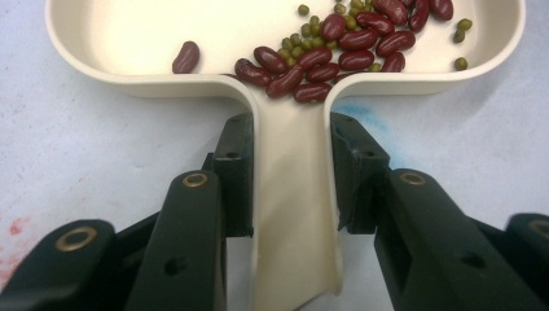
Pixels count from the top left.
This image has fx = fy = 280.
| spatial distance the dustpan near 130,39 to the spot at pixel 446,160 | 13.5 centimetres |
| distance from the spot at pixel 425,26 to the spot at pixel 449,144 | 4.8 centimetres |
| farther from viewpoint the spot at pixel 258,219 vs the spot at pixel 449,103 | the spot at pixel 449,103 |
